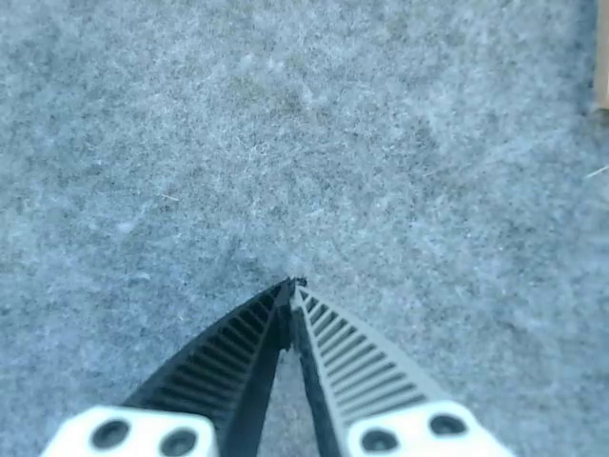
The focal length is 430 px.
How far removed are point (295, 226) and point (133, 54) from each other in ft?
0.258

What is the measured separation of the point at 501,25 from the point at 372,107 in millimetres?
49

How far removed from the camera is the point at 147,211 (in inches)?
5.41

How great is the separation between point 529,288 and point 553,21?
0.085 meters

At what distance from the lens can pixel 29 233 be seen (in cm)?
13.8

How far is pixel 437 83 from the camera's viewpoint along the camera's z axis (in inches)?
5.39

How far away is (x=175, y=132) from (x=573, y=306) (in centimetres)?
13.3

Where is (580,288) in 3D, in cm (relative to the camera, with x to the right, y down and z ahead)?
(8.2, 1.7, 12.7)

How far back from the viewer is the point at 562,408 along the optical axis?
124 millimetres

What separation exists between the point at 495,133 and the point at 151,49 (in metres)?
0.114

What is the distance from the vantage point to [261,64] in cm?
14.1

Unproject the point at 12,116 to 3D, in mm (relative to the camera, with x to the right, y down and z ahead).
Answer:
(-96, -37, 142)

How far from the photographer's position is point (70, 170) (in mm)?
140

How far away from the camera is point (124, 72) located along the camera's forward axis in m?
0.143

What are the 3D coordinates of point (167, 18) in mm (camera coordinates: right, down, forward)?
(-45, -70, 144)

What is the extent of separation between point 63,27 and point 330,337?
136 mm

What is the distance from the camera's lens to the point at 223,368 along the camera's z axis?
0.303 feet

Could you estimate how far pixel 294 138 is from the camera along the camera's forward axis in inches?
5.43
